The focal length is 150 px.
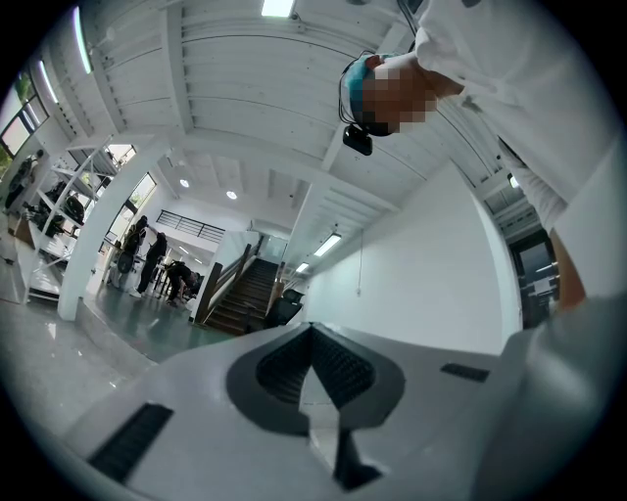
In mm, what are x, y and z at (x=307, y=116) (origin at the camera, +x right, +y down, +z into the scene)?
(-65, -1410, 1232)

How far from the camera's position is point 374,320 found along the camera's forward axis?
1.793 meters

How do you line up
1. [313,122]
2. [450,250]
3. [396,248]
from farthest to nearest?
[396,248]
[313,122]
[450,250]

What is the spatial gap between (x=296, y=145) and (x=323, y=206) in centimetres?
116.1

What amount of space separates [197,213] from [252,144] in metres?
6.640

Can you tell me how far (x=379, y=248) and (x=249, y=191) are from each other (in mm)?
6181

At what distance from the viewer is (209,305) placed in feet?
8.589

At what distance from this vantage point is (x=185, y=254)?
19.317ft

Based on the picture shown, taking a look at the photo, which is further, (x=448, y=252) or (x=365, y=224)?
(x=365, y=224)

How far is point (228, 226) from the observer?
642.7cm

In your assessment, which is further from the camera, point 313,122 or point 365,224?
point 365,224

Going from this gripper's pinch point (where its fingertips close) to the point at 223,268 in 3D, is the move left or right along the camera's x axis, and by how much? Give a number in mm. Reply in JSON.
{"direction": "left", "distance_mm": 2046}

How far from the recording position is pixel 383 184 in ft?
5.944

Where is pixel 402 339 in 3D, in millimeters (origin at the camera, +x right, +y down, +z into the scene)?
(937, 931, 1289)

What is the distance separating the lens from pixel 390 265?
1.851 meters

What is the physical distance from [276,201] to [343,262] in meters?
4.685

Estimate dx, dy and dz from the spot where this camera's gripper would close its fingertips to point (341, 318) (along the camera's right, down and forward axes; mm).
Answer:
(520, 1217, 2503)

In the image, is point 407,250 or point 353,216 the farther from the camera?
point 353,216

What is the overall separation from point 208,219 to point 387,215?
737.1 cm

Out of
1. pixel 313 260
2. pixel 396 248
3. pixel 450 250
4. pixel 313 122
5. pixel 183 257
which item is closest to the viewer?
pixel 450 250

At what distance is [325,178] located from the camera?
168.6 cm

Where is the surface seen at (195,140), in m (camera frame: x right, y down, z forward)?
(-1.513, -1.428, 1.326)

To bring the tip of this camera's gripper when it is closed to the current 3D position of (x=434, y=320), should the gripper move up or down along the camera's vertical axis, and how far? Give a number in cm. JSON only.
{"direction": "down", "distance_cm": 57.0}

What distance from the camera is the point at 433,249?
4.177ft

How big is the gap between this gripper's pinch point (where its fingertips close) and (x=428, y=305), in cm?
157.2

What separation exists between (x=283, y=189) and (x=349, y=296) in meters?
4.992

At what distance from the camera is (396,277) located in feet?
5.540
